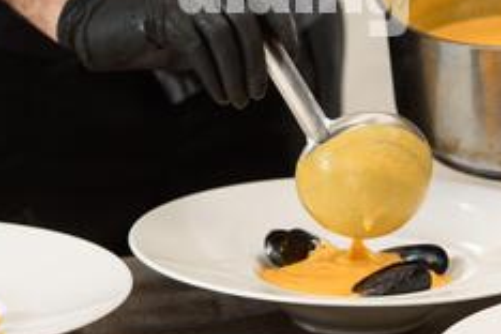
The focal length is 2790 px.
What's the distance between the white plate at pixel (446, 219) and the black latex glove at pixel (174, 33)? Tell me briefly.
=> Estimated: 0.22 m.
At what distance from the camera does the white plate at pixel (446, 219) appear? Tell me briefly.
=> It's roughly 1.82 m from the lens.
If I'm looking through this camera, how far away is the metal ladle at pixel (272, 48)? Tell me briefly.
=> 1.82 m from the camera.
